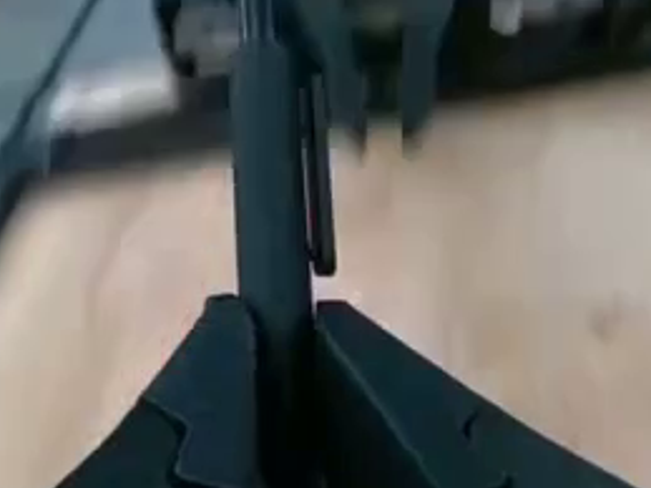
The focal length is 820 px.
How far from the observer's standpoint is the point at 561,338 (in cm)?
47.2

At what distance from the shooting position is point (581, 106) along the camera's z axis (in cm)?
60.5

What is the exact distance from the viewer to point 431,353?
488mm

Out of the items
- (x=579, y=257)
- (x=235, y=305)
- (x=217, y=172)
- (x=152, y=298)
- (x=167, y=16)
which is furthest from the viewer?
(x=217, y=172)

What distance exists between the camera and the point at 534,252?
1.709 ft

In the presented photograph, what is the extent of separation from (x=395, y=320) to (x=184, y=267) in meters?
0.173

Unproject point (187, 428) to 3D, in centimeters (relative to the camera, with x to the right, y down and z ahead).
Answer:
(-1.2, 1.6, 7.0)

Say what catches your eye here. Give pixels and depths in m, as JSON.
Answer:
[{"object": "thin black pen", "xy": [267, 157], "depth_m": 0.108}]

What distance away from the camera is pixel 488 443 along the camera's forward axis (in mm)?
70

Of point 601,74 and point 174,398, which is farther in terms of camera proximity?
point 601,74

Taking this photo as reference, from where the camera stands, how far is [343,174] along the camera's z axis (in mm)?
627

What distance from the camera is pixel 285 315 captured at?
101mm

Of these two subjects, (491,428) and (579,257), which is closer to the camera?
(491,428)

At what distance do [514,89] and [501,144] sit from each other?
2.39 inches

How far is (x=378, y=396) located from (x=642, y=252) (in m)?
0.455

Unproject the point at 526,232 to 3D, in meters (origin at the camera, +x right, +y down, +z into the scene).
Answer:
(0.123, -0.008, 0.534)

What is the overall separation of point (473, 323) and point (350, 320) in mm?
404

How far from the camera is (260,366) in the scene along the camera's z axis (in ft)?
0.307
